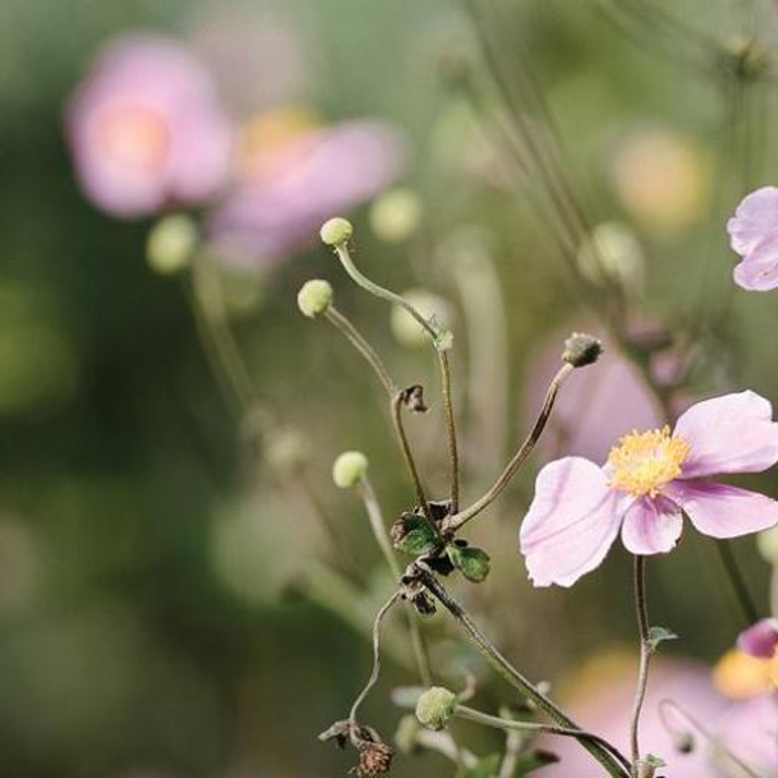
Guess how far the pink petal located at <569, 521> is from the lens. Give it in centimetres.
Roughly 51.2 cm.
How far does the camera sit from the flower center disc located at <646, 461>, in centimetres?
Roughly 51.4 cm.
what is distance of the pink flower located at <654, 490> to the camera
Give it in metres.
Roughly 0.510 m.
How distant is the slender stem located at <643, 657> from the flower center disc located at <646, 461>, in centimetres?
Roughly 4.3 cm.
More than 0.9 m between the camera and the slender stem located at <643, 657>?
No.
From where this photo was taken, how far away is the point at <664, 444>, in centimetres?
Roughly 51.2 cm.
